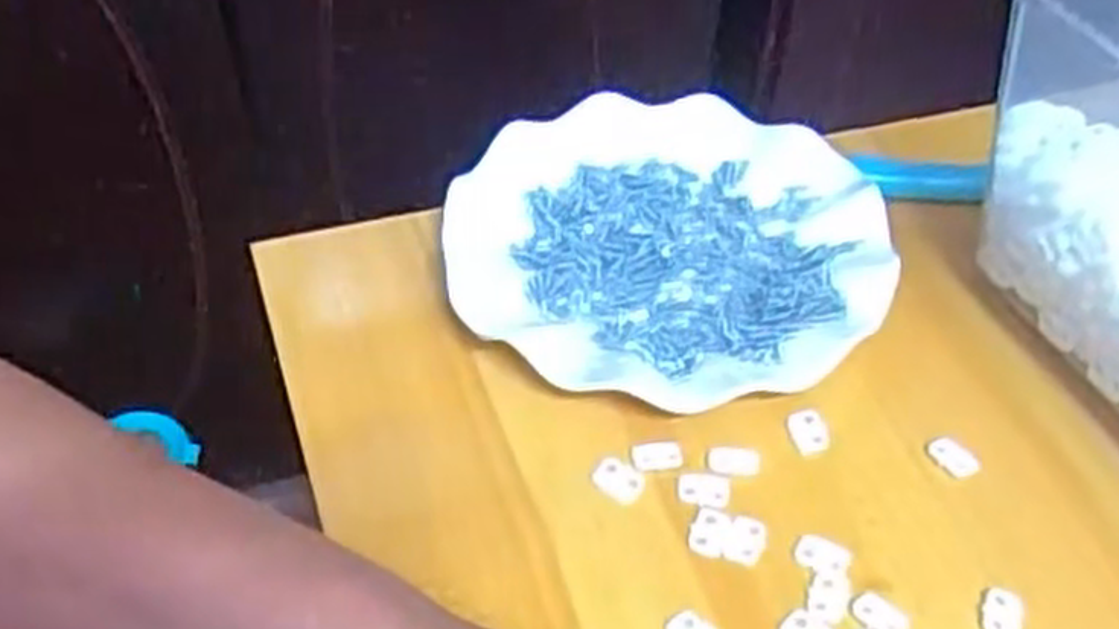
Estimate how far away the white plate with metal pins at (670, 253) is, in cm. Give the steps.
Opposite edges: (440, 253), (898, 253)
Physical size: about 19.6 cm
Apparent size = 898 - 440 = 458 px
Focal length: about 1220 px
Distance = focal length * physical size / apparent size = 1220 * 19.6 / 458 = 52.2 cm
